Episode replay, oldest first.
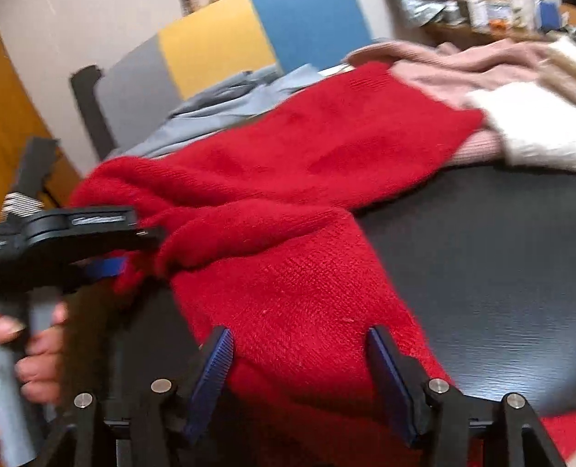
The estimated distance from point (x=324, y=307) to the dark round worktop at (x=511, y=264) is 13 centimeters.
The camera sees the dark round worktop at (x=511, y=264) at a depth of 14 centimeters.
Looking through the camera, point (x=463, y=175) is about 21 centimeters away.
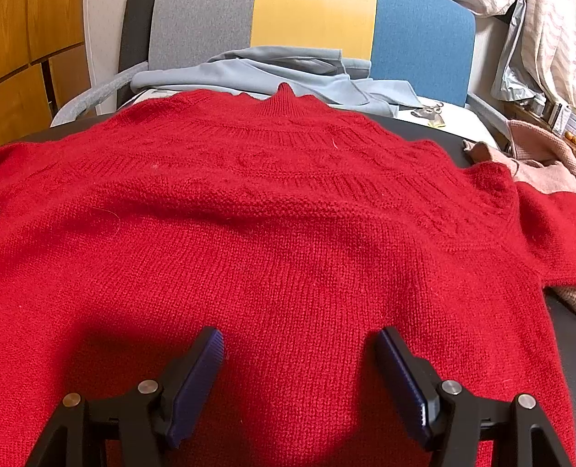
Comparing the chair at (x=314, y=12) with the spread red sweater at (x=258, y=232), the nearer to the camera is the spread red sweater.
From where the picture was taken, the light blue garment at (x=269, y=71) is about 67 centimeters away.
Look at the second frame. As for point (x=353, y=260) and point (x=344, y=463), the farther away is point (x=353, y=260).
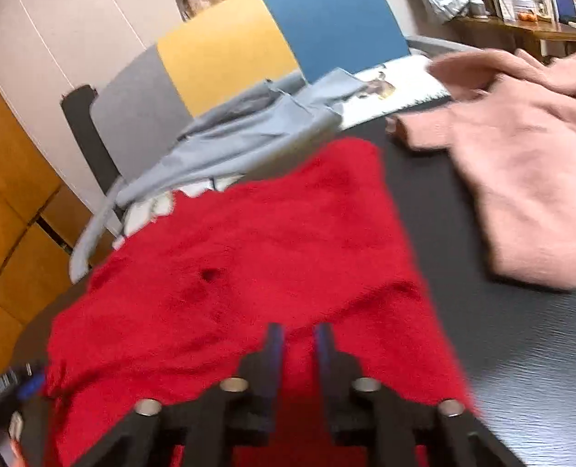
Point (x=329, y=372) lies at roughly 9 centimeters from the camera.
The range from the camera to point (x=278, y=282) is 20 centimeters.
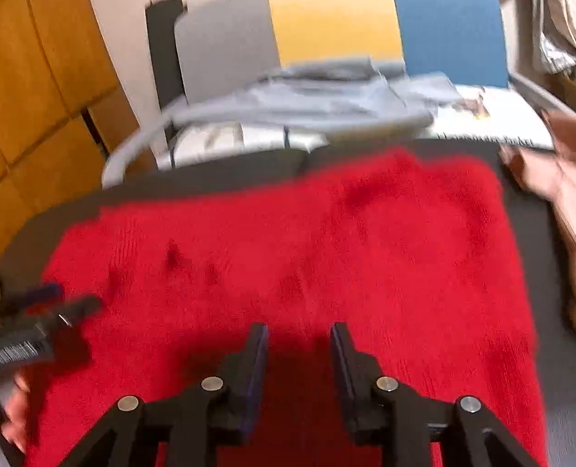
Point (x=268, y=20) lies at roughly 72 centimeters from the camera.
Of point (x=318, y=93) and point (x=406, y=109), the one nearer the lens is point (x=406, y=109).
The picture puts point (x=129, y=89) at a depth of 115 centimeters.
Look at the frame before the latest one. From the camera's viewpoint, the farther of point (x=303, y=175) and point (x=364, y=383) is point (x=303, y=175).
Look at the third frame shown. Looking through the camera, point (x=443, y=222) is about 20 centimeters away.
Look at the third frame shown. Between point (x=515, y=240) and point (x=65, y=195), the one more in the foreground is point (x=515, y=240).
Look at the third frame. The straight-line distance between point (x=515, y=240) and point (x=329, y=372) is 15 centimeters.
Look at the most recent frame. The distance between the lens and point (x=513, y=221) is 20 centimeters.
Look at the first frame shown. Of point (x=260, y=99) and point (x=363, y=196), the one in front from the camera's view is point (x=363, y=196).
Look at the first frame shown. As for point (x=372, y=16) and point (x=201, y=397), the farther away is point (x=372, y=16).
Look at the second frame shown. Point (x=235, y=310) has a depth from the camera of 12 centimeters.
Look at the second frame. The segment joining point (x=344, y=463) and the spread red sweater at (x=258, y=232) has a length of 11 centimeters.
